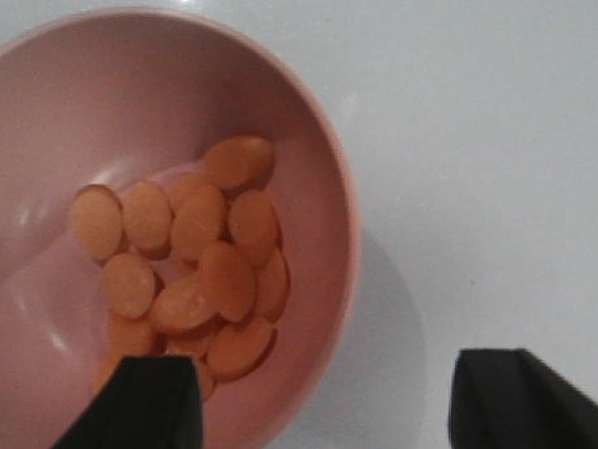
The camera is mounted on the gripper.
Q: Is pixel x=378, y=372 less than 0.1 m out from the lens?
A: No.
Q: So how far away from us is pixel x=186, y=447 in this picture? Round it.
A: 10 cm.
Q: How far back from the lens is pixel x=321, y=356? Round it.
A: 17 cm.
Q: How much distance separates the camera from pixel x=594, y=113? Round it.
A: 24 cm.
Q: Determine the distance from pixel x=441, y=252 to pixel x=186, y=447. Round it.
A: 15 cm.
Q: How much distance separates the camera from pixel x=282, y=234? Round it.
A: 23 cm.
